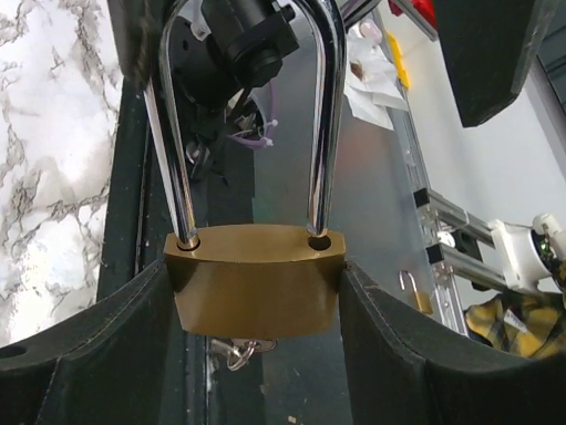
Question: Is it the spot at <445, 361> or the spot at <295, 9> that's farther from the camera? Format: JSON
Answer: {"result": "spot at <295, 9>"}

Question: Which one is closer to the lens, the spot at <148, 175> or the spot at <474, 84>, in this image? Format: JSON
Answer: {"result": "spot at <474, 84>"}

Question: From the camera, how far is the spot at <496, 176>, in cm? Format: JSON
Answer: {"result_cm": 232.2}

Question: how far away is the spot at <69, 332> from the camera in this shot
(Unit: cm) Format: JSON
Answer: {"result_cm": 8.6}

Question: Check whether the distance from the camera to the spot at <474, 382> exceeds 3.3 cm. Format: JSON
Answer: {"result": true}

